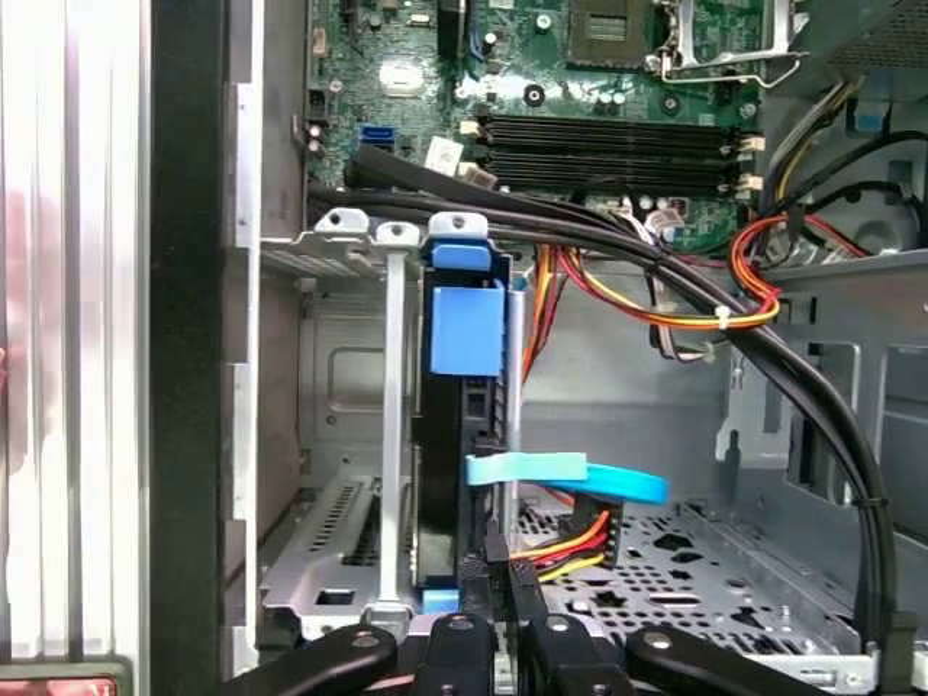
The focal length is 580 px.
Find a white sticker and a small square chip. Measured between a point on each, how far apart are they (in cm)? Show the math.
White sticker: at (442, 158), depth ~ 23.9 cm
Small square chip: at (606, 29), depth ~ 30.6 cm
Offset in the image plane ~ 12.6 cm
Depth offset = 30.6 - 23.9 = 6.7 cm
Total distance = sqrt(offset in the image plane**2 + depth offset**2) = sqrt(12.6**2 + 6.7**2) = 14.3 cm
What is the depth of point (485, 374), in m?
0.17
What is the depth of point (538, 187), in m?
0.31
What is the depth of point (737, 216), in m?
0.32
